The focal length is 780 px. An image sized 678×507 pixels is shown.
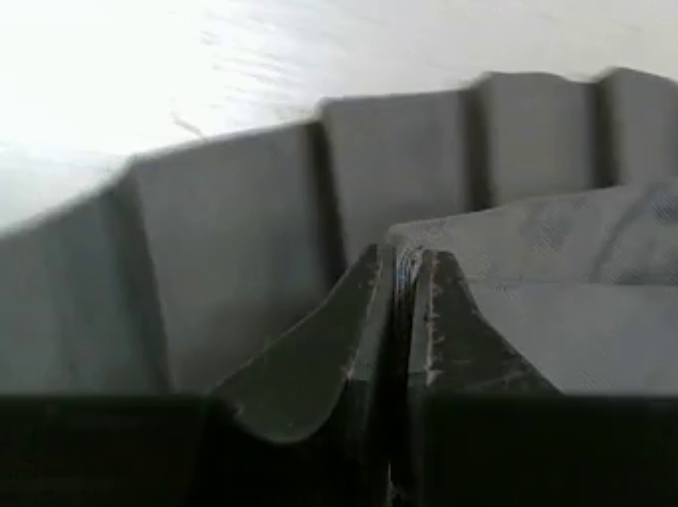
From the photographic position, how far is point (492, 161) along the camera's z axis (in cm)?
29.4

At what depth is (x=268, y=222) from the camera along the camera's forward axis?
26.3 cm

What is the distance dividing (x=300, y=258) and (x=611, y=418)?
0.235 meters

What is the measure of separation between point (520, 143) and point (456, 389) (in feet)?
0.772

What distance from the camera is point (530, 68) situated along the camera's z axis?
0.318 m

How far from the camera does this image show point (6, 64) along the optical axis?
0.781ft

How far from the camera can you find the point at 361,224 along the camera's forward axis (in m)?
0.274

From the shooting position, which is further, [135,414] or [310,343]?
[310,343]

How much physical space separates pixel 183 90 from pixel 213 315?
2.91 inches

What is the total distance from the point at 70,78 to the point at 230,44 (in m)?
0.053

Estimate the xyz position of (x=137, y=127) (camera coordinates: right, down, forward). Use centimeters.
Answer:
(-6.3, -4.0, 25.3)

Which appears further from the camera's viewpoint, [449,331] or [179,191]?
[179,191]

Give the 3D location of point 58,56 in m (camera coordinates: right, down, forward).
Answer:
(-0.085, -0.060, 0.244)

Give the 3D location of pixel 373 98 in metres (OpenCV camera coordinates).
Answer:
(0.013, -0.057, 0.284)

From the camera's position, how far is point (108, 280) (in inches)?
9.61

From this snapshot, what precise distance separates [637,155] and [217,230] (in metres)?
0.184

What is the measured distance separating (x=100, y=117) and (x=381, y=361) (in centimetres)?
18.0

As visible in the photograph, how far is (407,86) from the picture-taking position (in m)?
0.293

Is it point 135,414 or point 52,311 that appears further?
point 52,311

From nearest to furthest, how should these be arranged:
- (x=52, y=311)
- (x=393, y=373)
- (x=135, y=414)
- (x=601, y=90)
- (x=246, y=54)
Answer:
(x=135, y=414), (x=393, y=373), (x=52, y=311), (x=246, y=54), (x=601, y=90)

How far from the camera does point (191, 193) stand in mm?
254

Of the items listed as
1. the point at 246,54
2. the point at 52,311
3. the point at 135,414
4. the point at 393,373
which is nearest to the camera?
the point at 135,414

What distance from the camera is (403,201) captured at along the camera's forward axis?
0.281 metres
